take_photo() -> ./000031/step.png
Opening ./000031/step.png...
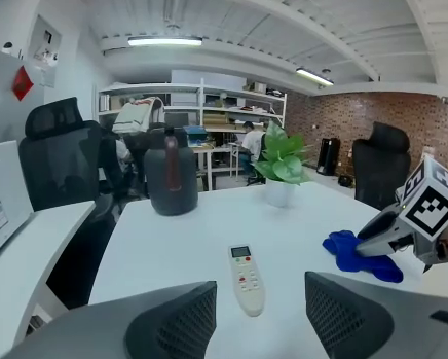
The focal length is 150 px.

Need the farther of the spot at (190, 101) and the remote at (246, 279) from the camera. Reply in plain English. The spot at (190, 101) is further away.
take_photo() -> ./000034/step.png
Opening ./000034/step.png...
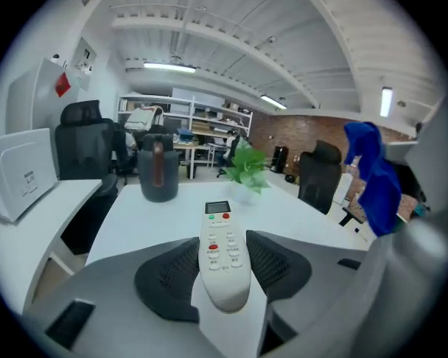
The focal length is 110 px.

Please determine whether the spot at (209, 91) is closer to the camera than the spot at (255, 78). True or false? false
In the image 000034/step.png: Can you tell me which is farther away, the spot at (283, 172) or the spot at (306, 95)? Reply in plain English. The spot at (283, 172) is farther.
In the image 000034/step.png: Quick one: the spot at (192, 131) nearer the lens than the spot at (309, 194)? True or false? false
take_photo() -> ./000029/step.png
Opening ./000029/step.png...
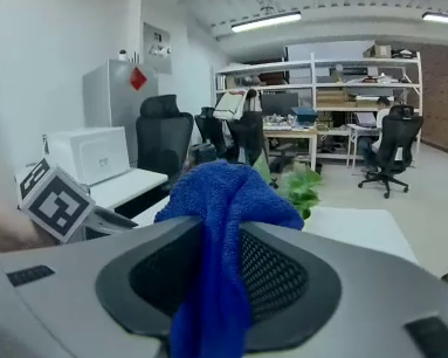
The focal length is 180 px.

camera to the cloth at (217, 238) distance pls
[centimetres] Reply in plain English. I'd say 11.4 cm.
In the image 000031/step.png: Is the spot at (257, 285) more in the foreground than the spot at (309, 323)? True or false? false
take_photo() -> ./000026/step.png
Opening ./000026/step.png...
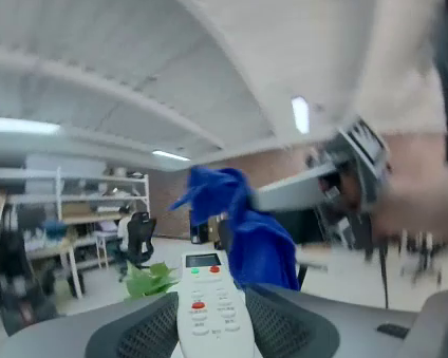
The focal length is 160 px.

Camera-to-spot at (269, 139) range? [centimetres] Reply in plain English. 437.7 cm, roughly.
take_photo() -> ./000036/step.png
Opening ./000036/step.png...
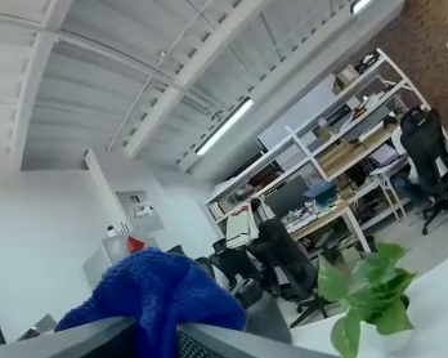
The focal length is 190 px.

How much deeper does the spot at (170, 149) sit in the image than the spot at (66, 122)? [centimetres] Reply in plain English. About 176.7 cm further away.
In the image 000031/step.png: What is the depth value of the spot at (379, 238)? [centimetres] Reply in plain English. 15.3 cm from the camera.
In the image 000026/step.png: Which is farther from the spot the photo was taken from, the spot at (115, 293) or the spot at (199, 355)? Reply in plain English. The spot at (115, 293), I'd say.
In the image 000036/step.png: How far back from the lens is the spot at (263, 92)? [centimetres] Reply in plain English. Maybe 344.9 cm.
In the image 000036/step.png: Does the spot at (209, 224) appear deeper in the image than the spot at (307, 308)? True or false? true
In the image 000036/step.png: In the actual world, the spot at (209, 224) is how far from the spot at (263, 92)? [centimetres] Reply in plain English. It comes to 249.3 cm.
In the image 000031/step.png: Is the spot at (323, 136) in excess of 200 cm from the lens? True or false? true
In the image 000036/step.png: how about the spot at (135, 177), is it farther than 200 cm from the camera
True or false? true
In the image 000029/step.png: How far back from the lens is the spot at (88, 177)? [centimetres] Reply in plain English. The spot at (88, 177) sits about 71.1 cm away.
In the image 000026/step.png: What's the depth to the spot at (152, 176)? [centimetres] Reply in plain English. It's 583.0 cm away.
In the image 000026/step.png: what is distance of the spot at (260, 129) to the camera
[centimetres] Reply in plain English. Looks like 407.6 cm.
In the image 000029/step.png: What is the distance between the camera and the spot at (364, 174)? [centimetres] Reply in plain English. It's roughly 232.6 cm from the lens.
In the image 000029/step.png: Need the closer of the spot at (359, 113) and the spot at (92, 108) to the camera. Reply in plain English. The closer one is the spot at (92, 108).
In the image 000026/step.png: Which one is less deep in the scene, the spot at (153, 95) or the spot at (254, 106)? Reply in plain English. The spot at (153, 95) sits closer.
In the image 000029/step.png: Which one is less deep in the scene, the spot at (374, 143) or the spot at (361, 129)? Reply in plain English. Going with the spot at (374, 143).
